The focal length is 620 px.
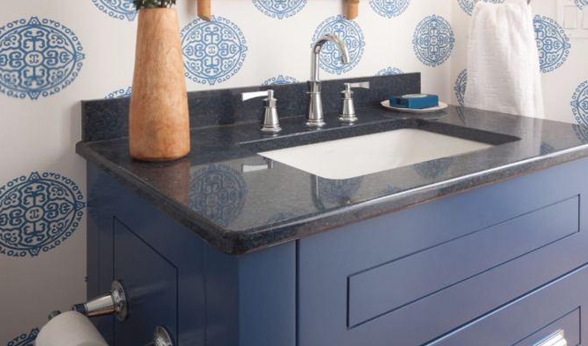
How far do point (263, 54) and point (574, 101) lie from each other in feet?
2.86

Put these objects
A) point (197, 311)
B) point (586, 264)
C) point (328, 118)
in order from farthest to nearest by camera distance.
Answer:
point (328, 118), point (586, 264), point (197, 311)

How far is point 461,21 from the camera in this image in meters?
1.86

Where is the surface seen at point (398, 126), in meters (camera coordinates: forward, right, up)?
(1.54, 0.26, 0.11)

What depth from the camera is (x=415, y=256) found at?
3.23ft

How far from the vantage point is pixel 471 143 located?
56.0 inches

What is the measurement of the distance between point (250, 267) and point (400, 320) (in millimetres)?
310

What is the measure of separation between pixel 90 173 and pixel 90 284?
0.79 feet

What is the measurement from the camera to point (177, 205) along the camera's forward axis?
882mm

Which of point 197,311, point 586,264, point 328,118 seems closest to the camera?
point 197,311

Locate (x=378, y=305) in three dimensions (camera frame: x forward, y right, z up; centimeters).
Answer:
(95, 13, -20)

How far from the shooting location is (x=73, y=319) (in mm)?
1087

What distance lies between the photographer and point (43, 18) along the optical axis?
1207 millimetres

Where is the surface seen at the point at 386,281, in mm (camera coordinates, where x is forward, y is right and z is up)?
(952, 143, -167)

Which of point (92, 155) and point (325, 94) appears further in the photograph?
point (325, 94)

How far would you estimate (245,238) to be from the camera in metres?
0.77

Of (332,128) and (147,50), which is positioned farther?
(332,128)

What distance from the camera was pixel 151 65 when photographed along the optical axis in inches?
43.0

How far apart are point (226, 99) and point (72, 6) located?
0.38 m

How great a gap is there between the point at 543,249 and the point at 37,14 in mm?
1084

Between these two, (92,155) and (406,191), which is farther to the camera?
(92,155)

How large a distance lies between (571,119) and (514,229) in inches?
27.9

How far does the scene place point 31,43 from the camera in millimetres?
1202
